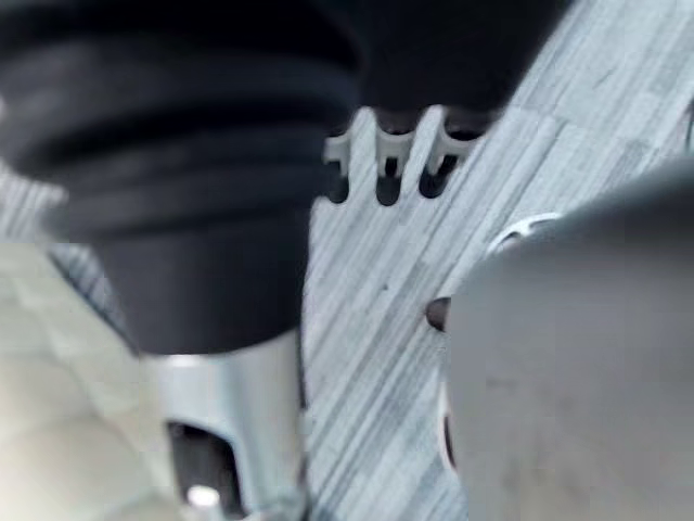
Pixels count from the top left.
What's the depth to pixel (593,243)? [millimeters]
68 millimeters
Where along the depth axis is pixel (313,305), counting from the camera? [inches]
29.6 inches
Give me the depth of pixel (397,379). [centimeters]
64.8 centimeters
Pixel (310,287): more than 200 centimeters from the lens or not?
nope
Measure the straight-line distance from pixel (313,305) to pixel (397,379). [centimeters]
24.5 centimeters
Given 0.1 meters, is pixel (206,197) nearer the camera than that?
yep
